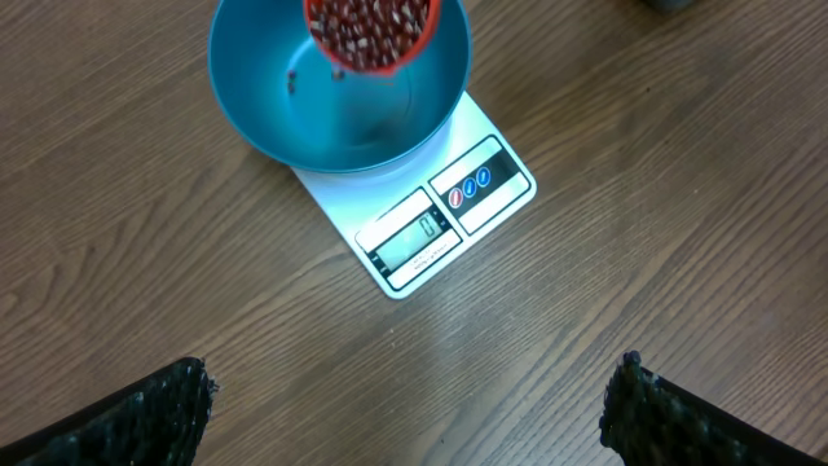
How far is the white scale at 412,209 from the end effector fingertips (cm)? 24.7 cm
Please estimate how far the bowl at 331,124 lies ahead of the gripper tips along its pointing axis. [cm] 26.3 cm
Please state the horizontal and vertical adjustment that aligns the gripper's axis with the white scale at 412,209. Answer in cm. 0.3 cm left and 5.8 cm down
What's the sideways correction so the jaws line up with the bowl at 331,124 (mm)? 66 mm left
